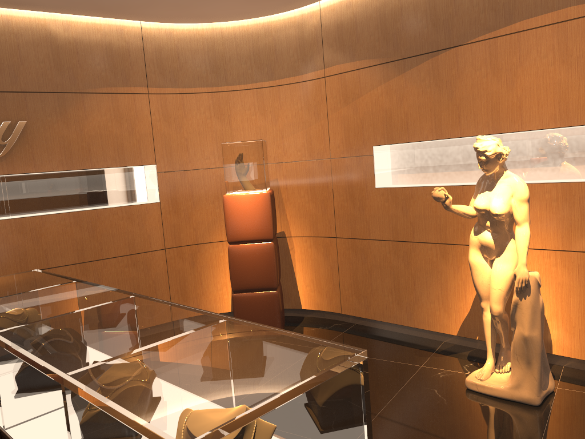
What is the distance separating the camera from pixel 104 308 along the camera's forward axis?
2046 millimetres

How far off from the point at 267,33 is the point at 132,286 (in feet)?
10.1

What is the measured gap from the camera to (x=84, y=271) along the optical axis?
5.06m

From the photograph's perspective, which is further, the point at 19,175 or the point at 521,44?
the point at 19,175

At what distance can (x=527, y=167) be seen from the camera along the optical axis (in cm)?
393

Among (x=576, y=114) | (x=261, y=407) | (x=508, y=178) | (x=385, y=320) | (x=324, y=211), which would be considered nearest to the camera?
(x=261, y=407)

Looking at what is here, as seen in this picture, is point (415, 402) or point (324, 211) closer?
point (415, 402)

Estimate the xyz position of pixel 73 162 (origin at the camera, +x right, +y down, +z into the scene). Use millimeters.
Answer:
(-2139, -562, 4959)

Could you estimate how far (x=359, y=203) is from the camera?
5.10 m

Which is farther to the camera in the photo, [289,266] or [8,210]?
[289,266]

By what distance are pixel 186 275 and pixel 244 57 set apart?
8.20 feet

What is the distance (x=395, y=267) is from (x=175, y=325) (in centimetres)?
345

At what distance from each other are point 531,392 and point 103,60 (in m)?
4.75

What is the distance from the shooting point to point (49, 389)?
1.45 m

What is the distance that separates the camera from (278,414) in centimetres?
115

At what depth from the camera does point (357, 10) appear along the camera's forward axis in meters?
4.81

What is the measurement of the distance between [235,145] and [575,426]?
350 centimetres

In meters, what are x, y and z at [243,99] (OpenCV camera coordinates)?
(-0.54, -1.33, 5.61)

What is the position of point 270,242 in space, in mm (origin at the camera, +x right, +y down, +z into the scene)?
(-215, 220, 4947)

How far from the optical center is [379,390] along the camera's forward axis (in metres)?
3.83

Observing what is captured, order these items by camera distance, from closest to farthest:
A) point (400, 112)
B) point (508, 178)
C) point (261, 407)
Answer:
point (261, 407) → point (508, 178) → point (400, 112)

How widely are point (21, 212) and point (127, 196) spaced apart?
3.24ft

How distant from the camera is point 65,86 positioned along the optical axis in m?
4.88
